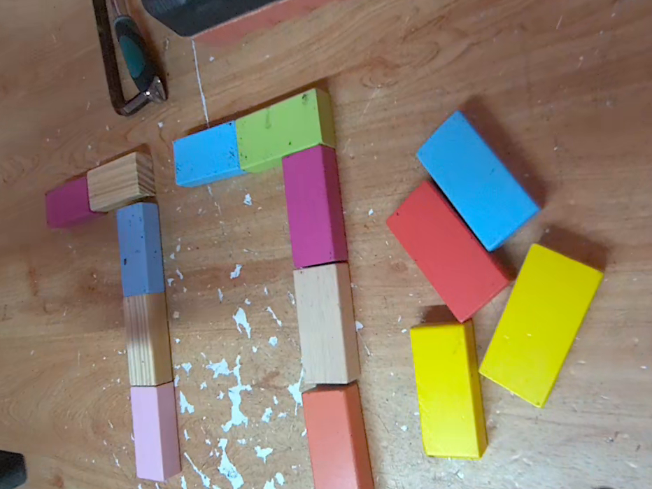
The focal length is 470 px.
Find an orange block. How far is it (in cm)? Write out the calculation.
Position in the image: (337, 447)
Edge pixels: (309, 453), (367, 445)
Size in the image = √((367 - 309)² + (453 - 445)²) = 59 px
Actual size ≈ 3.3 cm
Distance from the camera = focal length × actual size / size in the image = 470 × 3.3 / 59 = 26.3 cm
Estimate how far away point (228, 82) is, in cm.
31.3
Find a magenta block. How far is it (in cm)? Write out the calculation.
Position in the image: (313, 206)
Edge pixels: (308, 149), (321, 264)
Size in the image = √((321 - 308)² + (264 - 149)²) = 116 px
Actual size ≈ 6.0 cm
Distance from the camera = focal length × actual size / size in the image = 470 × 6.0 / 116 = 24.3 cm
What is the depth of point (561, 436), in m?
0.212
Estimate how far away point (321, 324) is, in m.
0.259
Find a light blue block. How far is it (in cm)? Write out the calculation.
Position in the image: (206, 154)
Edge pixels: (200, 132), (212, 182)
Size in the image = √((212 - 200)² + (182 - 132)²) = 51 px
Actual size ≈ 3.2 cm
Distance from the camera = focal length × actual size / size in the image = 470 × 3.2 / 51 = 29.5 cm
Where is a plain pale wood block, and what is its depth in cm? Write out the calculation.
Position in the image: (325, 323)
Edge pixels: (298, 328), (354, 322)
Size in the image = √((354 - 298)² + (328 - 322)²) = 56 px
Actual size ≈ 3.3 cm
Distance from the camera = focal length × actual size / size in the image = 470 × 3.3 / 56 = 27.7 cm
